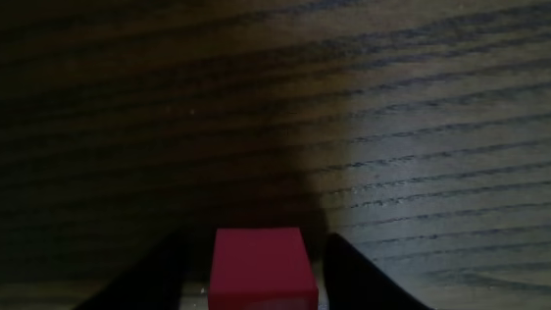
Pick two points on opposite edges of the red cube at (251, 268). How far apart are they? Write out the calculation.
Actual size ≈ 2.5 cm
Edge pixels: (212, 268), (310, 268)
Apparent size = 310 − 212 = 98 px
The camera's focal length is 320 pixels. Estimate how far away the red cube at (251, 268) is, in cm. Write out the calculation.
Depth = focal length × actual size / apparent size = 320 × 2.5 / 98 = 8.2 cm
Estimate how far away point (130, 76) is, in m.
0.088
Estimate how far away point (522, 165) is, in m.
0.099
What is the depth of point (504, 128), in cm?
9.6
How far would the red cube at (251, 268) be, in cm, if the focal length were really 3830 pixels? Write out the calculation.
Depth = focal length × actual size / apparent size = 3830 × 2.5 / 98 = 97.7 cm
